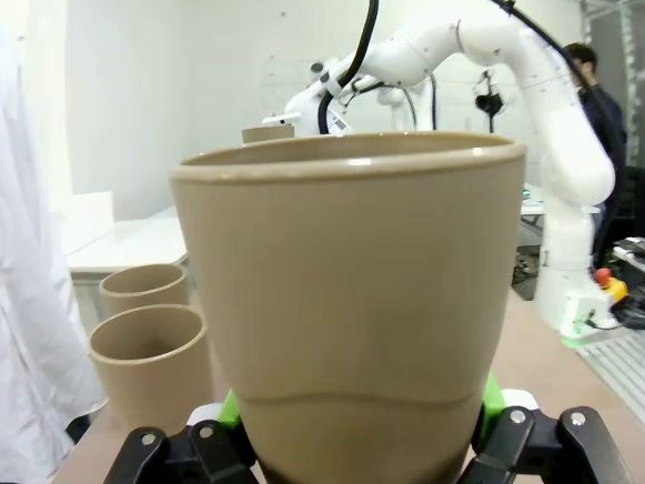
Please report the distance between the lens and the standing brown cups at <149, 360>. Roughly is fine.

It's roughly 9 inches from the lens.

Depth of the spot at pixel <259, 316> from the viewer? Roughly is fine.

It's about 3 inches away.

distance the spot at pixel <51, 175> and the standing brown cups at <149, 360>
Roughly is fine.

It comes to 76 inches.

